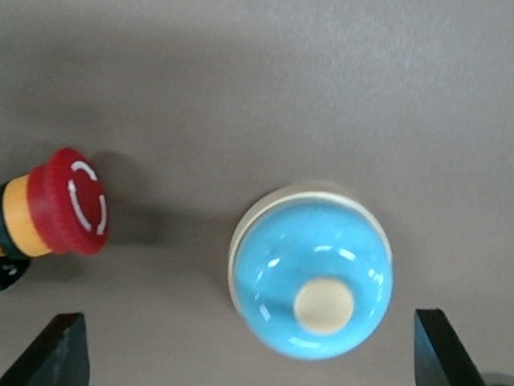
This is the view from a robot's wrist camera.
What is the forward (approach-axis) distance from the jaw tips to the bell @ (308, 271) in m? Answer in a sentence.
The along-axis distance from the fingertips to the bell @ (308, 271) works out to 0.025m.

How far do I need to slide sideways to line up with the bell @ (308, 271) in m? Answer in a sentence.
The left/right displacement of the bell @ (308, 271) relative to the tool tip is 0.018m to the right.

